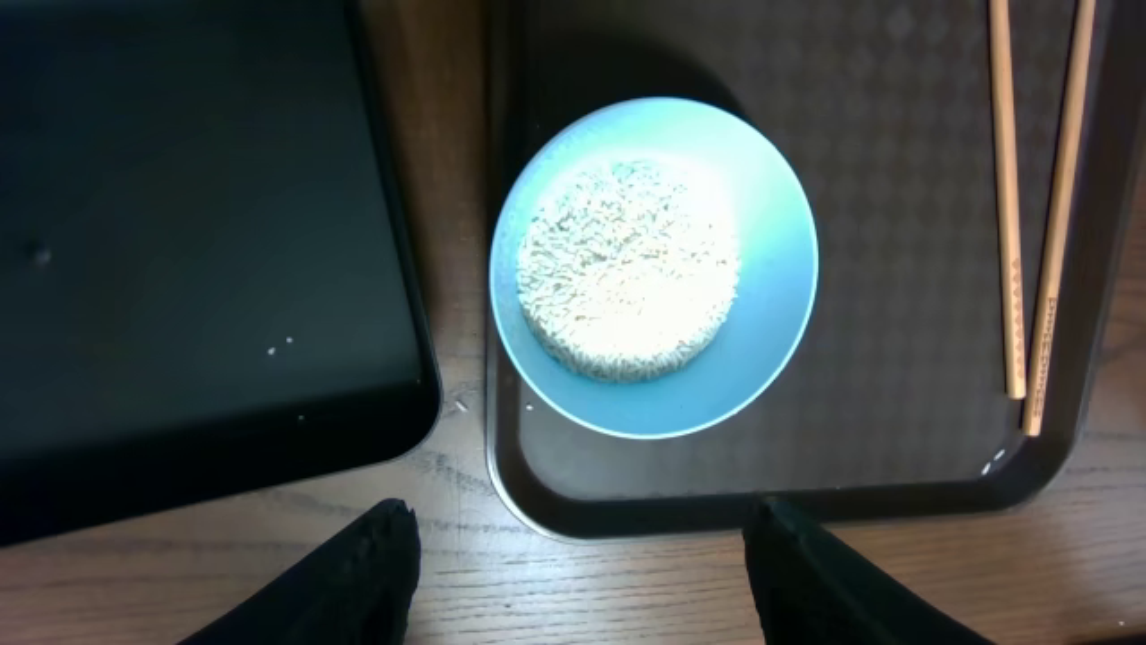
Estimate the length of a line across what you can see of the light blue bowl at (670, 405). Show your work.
Actual size ≈ 12.3 cm
Opposite edges: (653, 99), (653, 438)
Size in the image = 438 − 99 = 339 px
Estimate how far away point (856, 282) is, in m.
0.274
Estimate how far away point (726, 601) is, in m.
0.295
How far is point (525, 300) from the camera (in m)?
0.235
